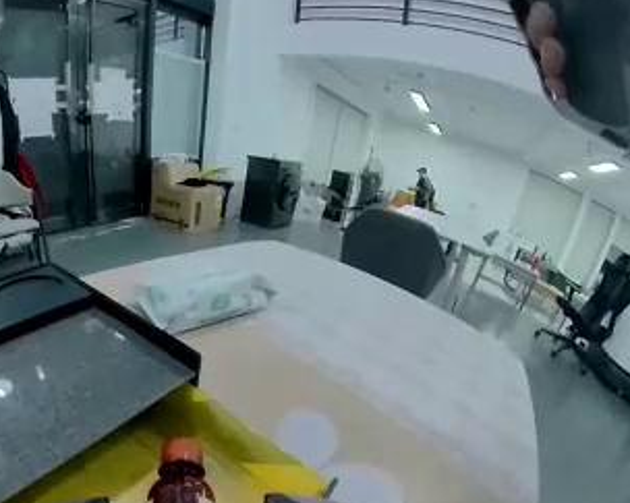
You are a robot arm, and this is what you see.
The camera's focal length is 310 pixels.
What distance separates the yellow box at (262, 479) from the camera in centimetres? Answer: 21.5
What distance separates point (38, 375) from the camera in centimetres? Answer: 16.7
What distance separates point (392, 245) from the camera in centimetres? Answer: 146.0
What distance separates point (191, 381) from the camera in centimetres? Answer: 23.7
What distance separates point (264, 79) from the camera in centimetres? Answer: 487.6
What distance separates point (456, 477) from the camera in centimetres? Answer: 29.9
